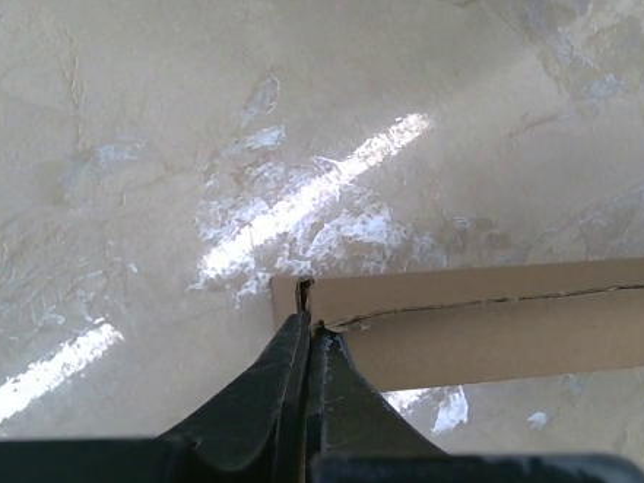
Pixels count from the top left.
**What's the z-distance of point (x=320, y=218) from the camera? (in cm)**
It's roughly 29.0cm from the lens.

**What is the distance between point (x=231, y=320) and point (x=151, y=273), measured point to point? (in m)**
Estimated: 0.044m.

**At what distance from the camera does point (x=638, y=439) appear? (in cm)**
That's 29.9cm.

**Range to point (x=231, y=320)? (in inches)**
It's 10.9in away.

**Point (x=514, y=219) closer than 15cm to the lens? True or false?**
false

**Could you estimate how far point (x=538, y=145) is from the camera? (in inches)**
12.3in from the camera.

